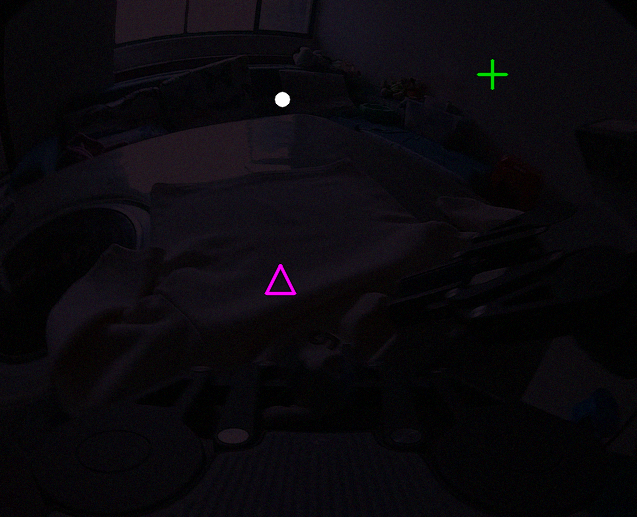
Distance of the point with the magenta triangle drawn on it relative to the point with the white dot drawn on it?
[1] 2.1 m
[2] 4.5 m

[1]

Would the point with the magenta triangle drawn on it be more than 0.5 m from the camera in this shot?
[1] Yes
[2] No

[2]

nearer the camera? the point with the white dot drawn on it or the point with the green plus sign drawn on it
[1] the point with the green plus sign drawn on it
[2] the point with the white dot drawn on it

[1]

